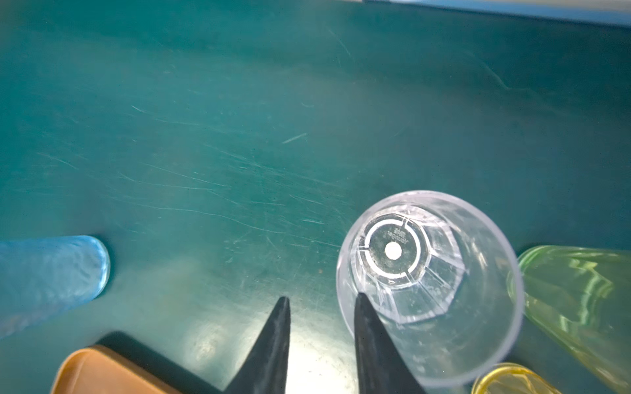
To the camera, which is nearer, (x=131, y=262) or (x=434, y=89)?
(x=434, y=89)

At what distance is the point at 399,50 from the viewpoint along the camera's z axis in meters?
0.20

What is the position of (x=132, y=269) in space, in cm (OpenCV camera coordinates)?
(-18.8, 8.5, 22.6)

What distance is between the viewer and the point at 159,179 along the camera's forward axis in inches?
9.02

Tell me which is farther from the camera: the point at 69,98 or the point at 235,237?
the point at 69,98

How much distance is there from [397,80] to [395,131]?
0.143 ft

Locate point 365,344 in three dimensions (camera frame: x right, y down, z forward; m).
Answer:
(0.016, 0.050, 0.073)

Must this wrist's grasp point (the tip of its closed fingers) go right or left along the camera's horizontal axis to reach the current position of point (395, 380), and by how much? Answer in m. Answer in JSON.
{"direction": "right", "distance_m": 0.021}

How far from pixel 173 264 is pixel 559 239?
1.091 feet

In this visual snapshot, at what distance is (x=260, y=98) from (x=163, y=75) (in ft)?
0.38

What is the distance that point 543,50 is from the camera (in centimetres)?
18.3

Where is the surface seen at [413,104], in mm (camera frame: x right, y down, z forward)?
(85, -63, 196)

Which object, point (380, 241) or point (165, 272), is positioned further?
point (165, 272)

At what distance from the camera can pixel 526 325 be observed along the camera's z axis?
0.552 feet

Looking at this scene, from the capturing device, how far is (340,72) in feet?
0.69

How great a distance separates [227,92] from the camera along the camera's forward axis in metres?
0.23

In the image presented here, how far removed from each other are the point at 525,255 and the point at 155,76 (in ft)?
1.24

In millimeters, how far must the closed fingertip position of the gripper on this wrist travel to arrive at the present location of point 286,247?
112

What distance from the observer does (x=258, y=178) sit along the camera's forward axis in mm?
213

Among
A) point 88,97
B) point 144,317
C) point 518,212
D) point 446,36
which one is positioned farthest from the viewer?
point 88,97

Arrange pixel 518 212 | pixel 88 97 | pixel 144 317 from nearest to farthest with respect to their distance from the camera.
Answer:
pixel 518 212, pixel 144 317, pixel 88 97

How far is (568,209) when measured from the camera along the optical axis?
17.0 centimetres

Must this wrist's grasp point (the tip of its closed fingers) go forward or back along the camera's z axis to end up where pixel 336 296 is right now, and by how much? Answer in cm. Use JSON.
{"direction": "forward", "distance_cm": 9.8}

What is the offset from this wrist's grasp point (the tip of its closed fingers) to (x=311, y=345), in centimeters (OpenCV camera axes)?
(-0.4, 8.4, 9.8)

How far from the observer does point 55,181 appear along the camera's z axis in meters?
0.25

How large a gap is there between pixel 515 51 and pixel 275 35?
0.705 ft

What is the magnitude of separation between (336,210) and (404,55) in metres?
0.14
